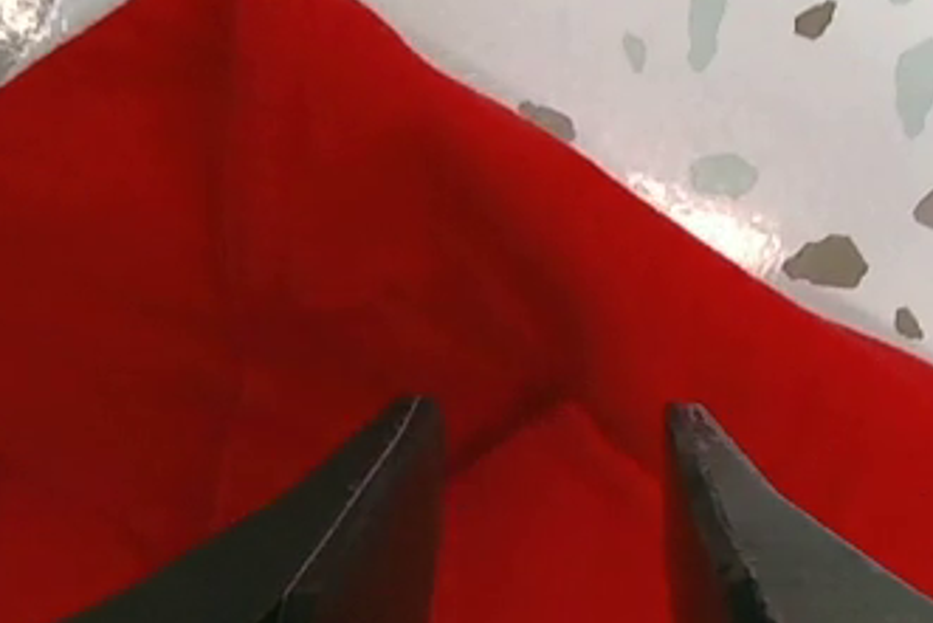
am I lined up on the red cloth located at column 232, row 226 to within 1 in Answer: No
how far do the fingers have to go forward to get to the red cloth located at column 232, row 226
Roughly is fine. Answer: That'd be 3 cm.
